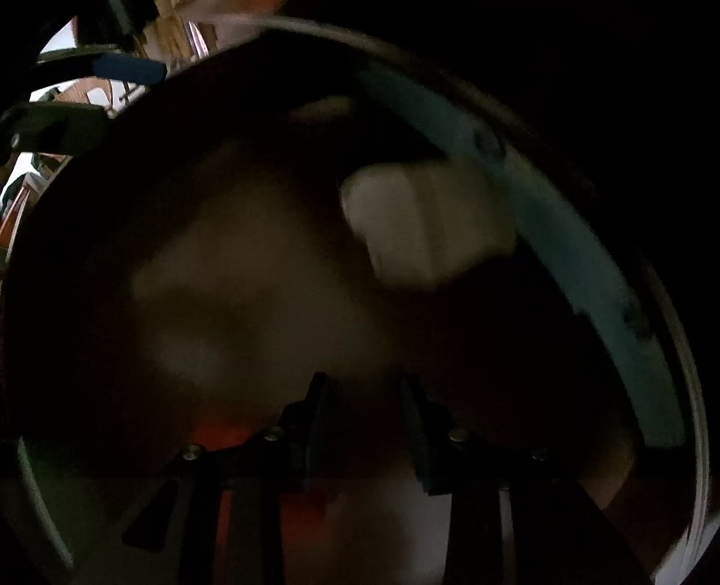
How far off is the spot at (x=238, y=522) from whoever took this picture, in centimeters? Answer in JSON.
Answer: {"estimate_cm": 5}
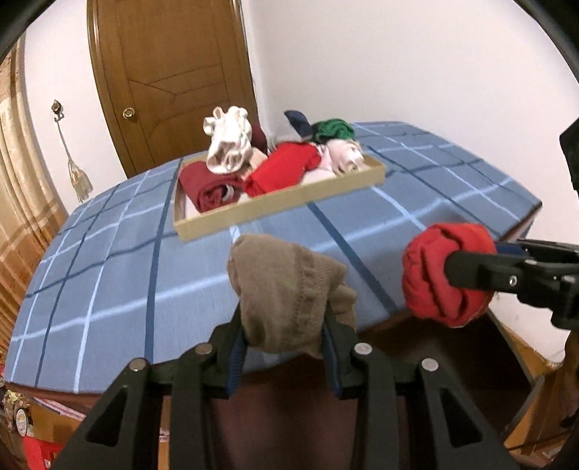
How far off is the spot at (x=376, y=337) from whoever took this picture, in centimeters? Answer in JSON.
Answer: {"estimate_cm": 15}
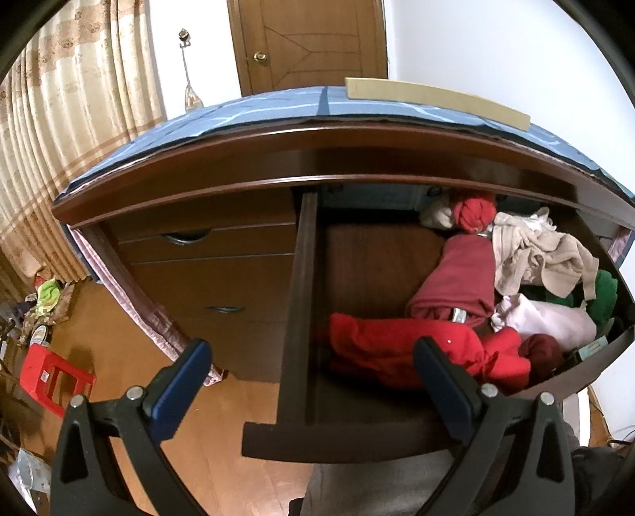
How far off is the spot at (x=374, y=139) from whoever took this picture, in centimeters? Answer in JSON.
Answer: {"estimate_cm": 15}
